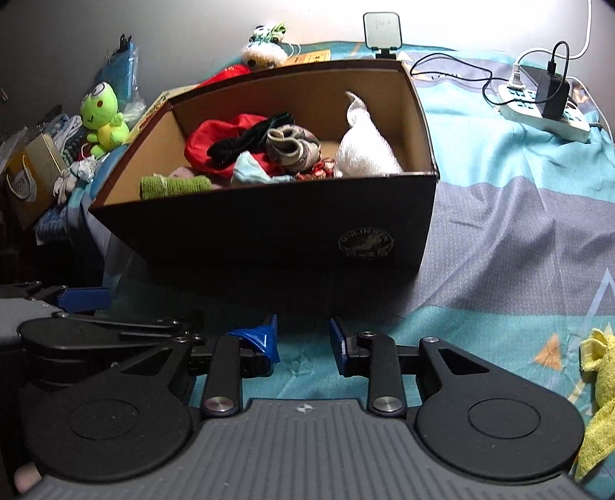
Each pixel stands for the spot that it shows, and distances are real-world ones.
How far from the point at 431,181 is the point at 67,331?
205mm

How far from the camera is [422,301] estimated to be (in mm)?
225

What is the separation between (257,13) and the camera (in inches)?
19.14

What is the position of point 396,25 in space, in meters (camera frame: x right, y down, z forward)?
(0.167, -0.416, 0.390)

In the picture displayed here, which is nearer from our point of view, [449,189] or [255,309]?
[255,309]

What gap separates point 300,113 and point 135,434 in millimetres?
373

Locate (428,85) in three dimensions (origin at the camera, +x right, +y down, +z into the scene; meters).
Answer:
(0.216, -0.290, 0.411)

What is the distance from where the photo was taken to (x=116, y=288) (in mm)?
313

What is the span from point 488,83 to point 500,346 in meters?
0.470

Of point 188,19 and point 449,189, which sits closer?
point 449,189

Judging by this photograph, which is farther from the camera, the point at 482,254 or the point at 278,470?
the point at 482,254

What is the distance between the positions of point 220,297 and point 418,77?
1.645 ft

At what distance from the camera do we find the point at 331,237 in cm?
21.7

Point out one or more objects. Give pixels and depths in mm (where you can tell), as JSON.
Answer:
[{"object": "red cloth", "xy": [215, 137], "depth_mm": 314}, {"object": "yellow cloth", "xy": [599, 387]}, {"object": "small stand light", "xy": [383, 32], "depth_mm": 404}, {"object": "light green rolled cloth", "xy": [172, 187], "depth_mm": 252}, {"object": "white towel", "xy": [366, 149], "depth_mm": 268}, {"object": "dark cardboard box", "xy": [269, 230], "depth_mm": 219}]

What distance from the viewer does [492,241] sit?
217 millimetres

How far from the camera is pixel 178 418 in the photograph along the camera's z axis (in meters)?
0.048

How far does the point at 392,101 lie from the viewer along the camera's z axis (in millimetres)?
304

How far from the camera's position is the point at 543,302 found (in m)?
0.191
